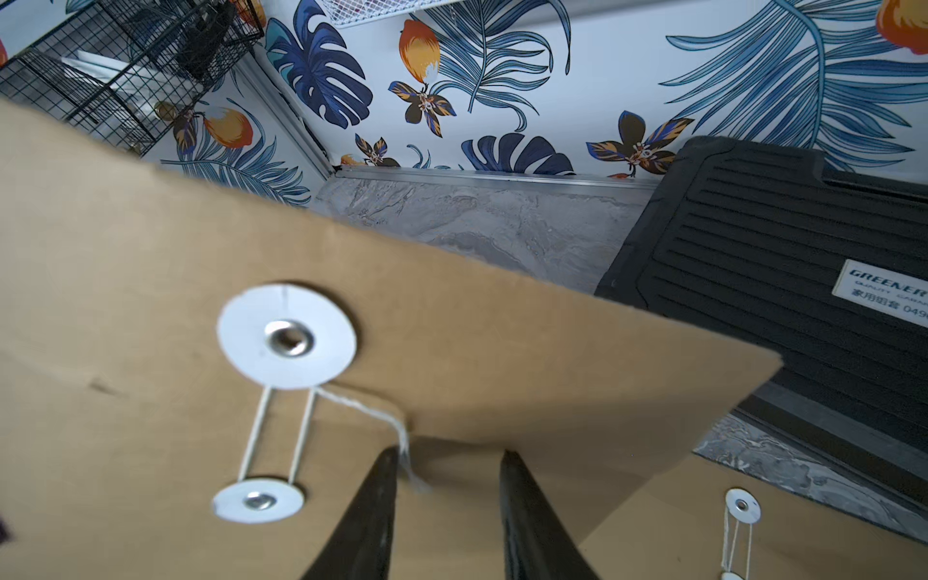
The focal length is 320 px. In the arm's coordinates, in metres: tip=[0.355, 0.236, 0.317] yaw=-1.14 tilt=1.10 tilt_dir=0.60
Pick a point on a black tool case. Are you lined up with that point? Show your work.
Black tool case: at (749, 230)
Where the gripper would land if it went straight down: (451, 468)
Gap right in the picture ≈ 0.251 m
Gap up in the picture ≈ 0.225 m
Picture right, in the arm's axes = (cos(yaw), sin(yaw)) = (cos(-1.14), sin(-1.14)) = (0.418, -0.909)
Picture up, in the arm's axes = (-sin(yaw), cos(yaw)) = (0.909, 0.418)
Move = gap right × picture right + gap up × picture up = 0.251 × (0.418, -0.909) + 0.225 × (0.909, 0.418) = (0.309, -0.134) m
Goal = tip + move = (0.355, 0.236) + (0.309, -0.134) = (0.664, 0.102) m
Distance to move = √(0.309² + (-0.134)²) = 0.337 m
Lined up (within 0.02 m)? 0.337 ≥ 0.02, so no
